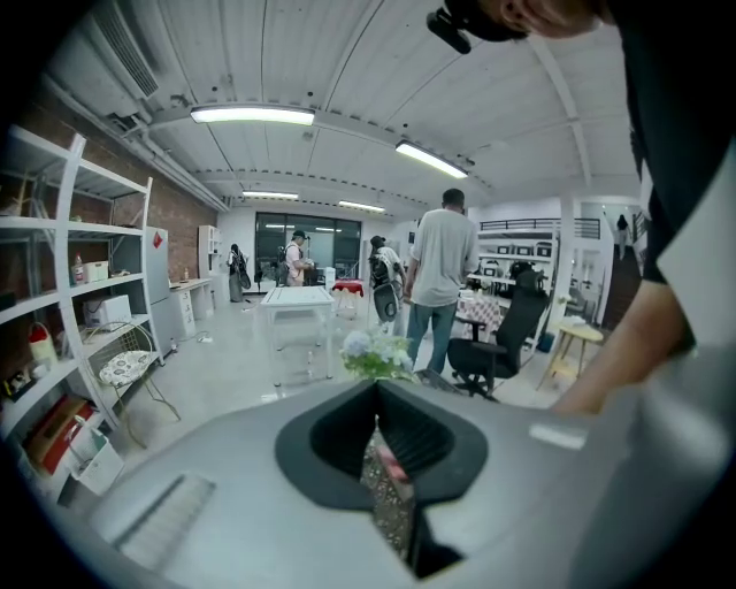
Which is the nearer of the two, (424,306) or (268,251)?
(424,306)

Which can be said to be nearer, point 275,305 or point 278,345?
point 275,305

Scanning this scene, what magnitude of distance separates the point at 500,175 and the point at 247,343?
4918 millimetres

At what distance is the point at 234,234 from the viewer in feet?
13.298

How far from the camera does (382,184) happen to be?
3.494 m

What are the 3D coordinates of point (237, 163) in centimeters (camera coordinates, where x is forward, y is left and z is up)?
(221.9, 245.1, 236.4)

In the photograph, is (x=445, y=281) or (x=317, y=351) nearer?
(x=445, y=281)

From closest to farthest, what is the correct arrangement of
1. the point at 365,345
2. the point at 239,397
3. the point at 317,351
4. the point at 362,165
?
the point at 365,345 < the point at 239,397 < the point at 317,351 < the point at 362,165

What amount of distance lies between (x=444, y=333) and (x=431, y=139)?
250.1 centimetres

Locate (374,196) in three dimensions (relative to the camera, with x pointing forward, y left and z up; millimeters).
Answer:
(3849, -41, 2360)

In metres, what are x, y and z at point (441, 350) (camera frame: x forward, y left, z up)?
(1.363, -0.574, -0.475)

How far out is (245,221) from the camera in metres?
4.104

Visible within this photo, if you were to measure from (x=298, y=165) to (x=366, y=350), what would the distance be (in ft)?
11.857

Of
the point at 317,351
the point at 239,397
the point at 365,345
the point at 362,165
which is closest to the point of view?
the point at 365,345

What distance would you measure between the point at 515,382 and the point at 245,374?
2.916 meters

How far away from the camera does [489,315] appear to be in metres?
1.971

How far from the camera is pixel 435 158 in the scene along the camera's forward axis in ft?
5.856

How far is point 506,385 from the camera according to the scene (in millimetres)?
1457

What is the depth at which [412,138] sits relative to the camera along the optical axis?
188.1 cm

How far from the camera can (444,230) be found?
1.205 metres

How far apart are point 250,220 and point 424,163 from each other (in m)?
4.715

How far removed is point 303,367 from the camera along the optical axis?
171.8 centimetres

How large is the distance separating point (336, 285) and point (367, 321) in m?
0.908
